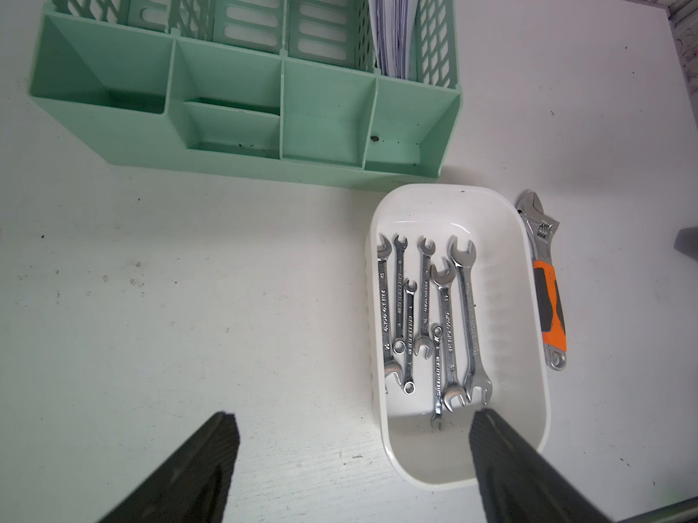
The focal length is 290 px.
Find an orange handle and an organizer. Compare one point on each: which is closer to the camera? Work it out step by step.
Orange handle: pixel (552, 320), depth: about 35.1 cm
Organizer: pixel (232, 88), depth: about 27.1 cm
Compare the depths: 27.1 < 35.1
Closer: organizer
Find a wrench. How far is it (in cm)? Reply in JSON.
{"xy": [476, 378], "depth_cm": 32.4}
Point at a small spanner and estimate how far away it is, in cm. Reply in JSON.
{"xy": [427, 249], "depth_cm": 33.3}
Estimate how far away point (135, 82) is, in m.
0.262
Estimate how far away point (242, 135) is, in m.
0.288
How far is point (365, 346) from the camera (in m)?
0.306
